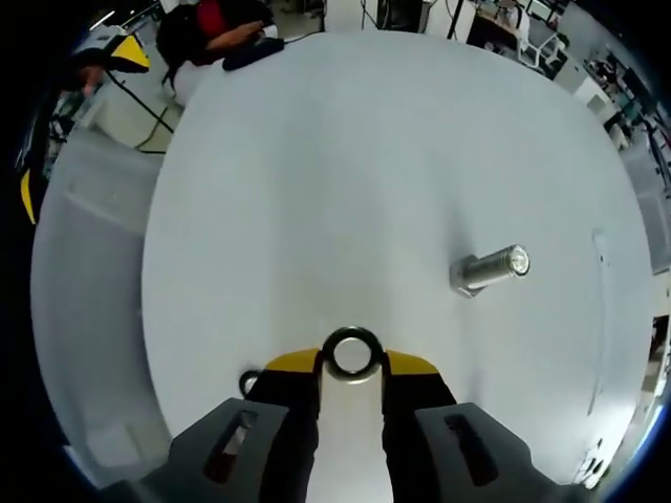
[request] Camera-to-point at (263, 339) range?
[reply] 14.8cm
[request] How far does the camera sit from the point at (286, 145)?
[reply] 18.2cm
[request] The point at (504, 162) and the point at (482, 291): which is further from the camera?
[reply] The point at (504, 162)
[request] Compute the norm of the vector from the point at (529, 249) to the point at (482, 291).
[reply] 7.2cm
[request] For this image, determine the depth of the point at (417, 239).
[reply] 15.9cm
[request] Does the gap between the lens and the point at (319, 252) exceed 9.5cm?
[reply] Yes
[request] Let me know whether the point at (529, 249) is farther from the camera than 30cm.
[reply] No
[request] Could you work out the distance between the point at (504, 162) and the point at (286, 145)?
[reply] 22.0cm
